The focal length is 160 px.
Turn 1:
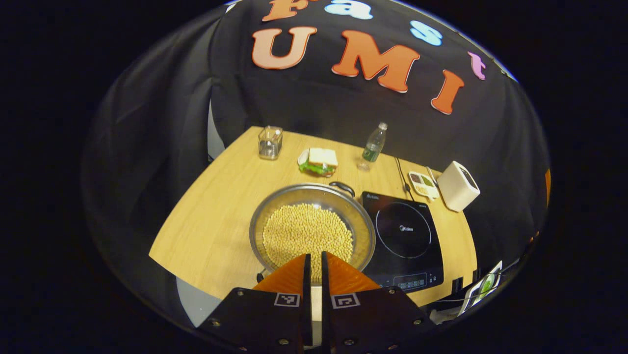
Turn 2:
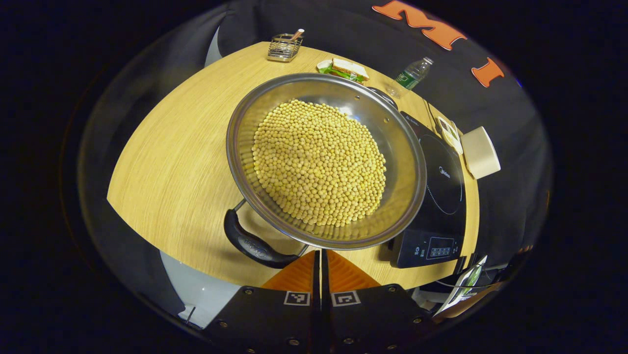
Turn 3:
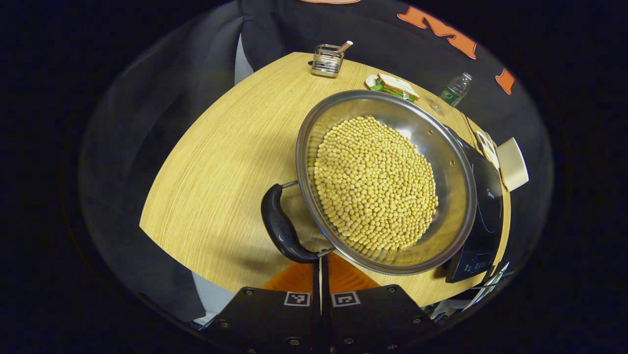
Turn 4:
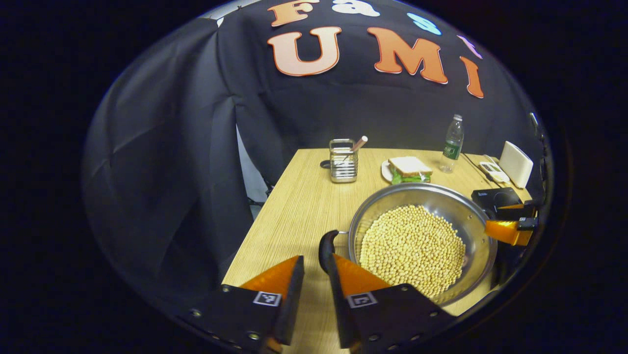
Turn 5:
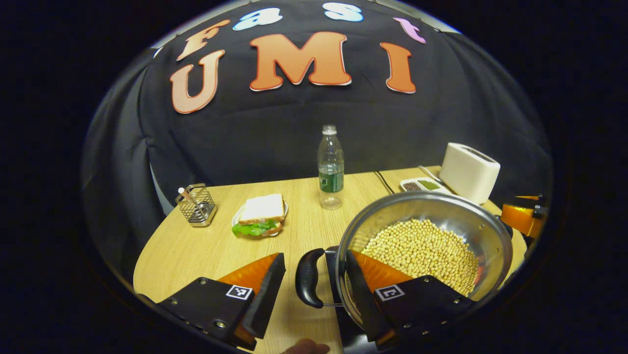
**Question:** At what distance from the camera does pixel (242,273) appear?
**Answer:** ~87 millimetres

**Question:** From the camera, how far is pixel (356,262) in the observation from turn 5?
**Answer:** ~109 millimetres

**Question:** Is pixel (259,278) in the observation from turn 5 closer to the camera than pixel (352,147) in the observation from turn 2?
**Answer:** yes

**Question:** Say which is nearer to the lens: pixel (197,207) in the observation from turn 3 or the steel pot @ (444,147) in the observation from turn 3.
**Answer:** pixel (197,207) in the observation from turn 3

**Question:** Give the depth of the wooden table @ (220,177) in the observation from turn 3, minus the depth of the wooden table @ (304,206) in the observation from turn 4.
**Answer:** -160 millimetres

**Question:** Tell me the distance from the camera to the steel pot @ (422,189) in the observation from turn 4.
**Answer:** ~257 millimetres

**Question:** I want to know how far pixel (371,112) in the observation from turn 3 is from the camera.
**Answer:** ~217 millimetres

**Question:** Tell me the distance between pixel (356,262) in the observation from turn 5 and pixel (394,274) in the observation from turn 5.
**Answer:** ~37 millimetres

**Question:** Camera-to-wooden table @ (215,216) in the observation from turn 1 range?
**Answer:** ~343 millimetres

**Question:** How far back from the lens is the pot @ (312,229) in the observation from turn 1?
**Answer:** ~342 millimetres

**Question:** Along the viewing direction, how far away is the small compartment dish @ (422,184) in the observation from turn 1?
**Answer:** ~514 millimetres

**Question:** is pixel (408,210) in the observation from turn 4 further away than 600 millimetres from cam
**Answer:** no

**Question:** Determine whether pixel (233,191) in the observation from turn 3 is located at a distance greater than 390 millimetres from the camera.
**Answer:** no

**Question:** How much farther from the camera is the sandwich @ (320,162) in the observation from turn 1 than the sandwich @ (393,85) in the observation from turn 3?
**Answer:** 261 millimetres

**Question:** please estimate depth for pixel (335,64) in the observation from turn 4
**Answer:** ~458 millimetres

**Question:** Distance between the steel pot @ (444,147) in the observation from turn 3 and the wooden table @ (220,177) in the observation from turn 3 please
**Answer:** ~357 millimetres

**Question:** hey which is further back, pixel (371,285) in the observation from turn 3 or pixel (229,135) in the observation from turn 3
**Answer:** pixel (229,135) in the observation from turn 3

